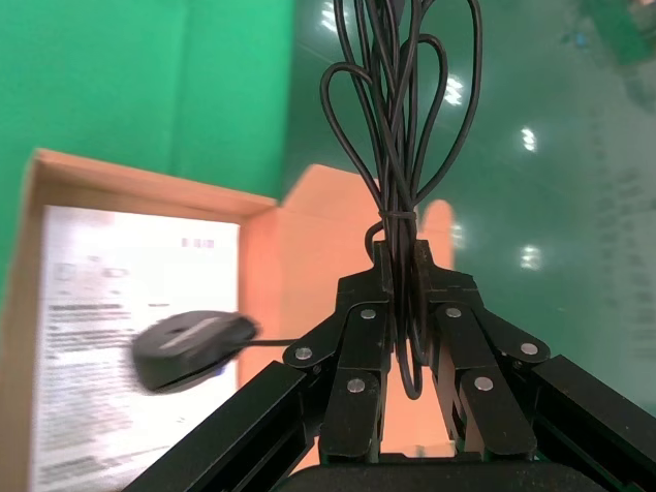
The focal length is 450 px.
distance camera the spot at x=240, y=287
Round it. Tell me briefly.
Looks like 17 inches.
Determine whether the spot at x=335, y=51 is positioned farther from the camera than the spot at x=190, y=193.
yes
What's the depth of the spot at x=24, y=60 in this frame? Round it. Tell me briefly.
Close to 14 inches.
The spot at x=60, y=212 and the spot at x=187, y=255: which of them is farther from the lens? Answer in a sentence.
The spot at x=187, y=255 is the more distant one.
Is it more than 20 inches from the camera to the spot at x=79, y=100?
no
